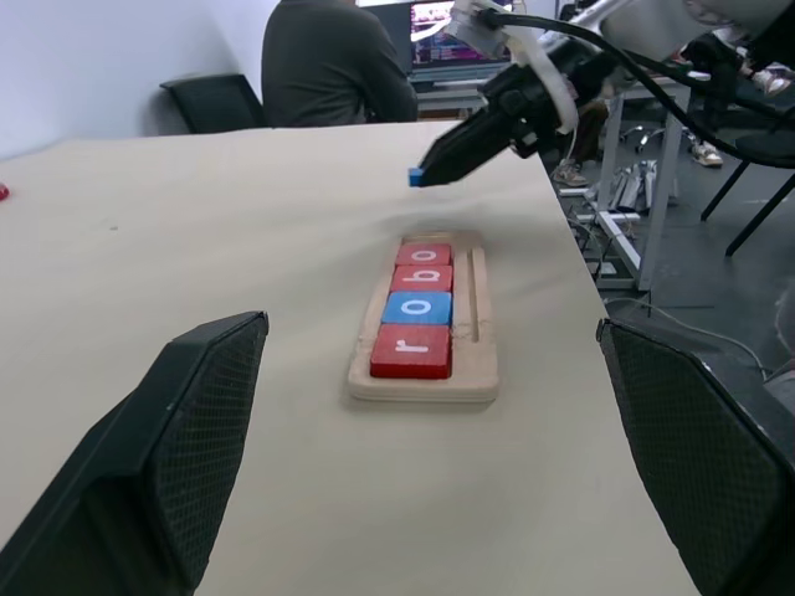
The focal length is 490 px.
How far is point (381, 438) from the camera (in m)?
0.17
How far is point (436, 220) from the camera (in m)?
0.35
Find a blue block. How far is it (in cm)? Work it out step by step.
Location: (406, 307)
Endpoints: (385, 308), (451, 308)
Apparent size = 451 - 385 = 66 px
Physical size ≈ 3.1 cm
Distance = focal length × physical size / apparent size = 490 × 3.1 / 66 = 23.0 cm
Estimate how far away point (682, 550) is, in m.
0.07
